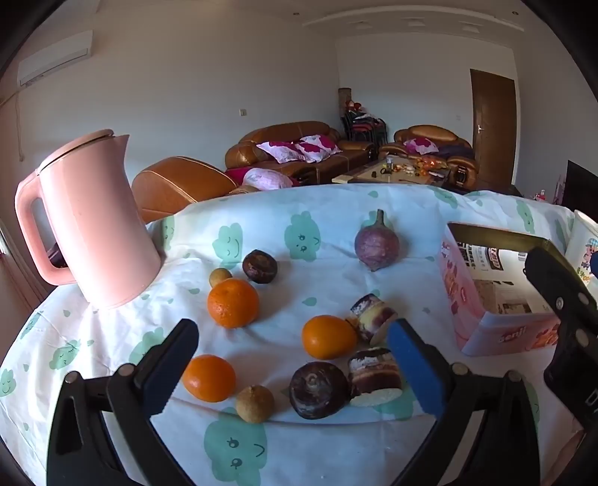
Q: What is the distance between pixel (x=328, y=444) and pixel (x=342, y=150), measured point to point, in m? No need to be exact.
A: The distance from pixel (x=328, y=444) to pixel (x=342, y=150) is 3.4 m.
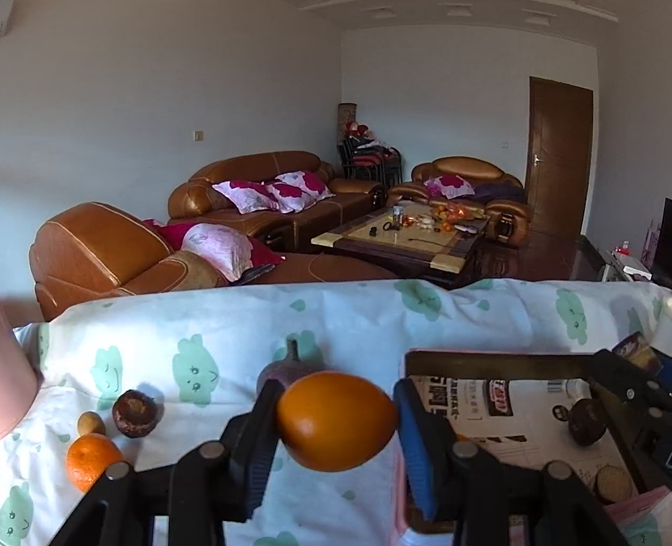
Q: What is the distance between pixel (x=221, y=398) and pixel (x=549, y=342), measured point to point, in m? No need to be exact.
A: The distance from pixel (x=221, y=398) to pixel (x=549, y=342) is 0.3 m.
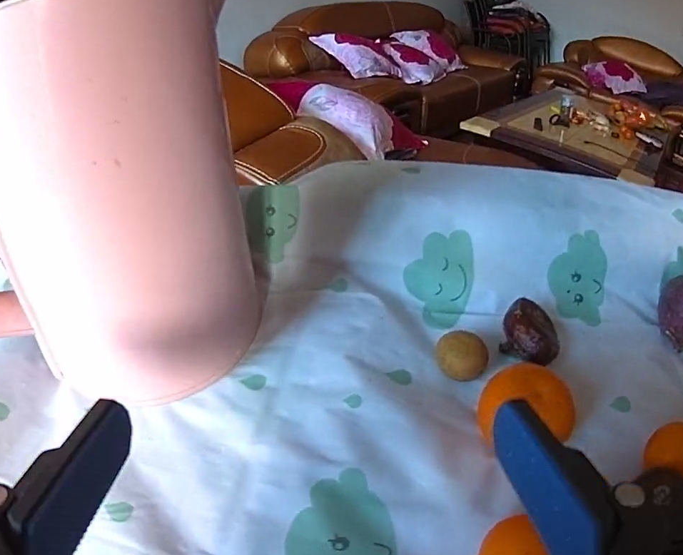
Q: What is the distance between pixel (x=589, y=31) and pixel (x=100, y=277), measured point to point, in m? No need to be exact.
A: The distance from pixel (x=589, y=31) to pixel (x=100, y=277) is 4.6 m.
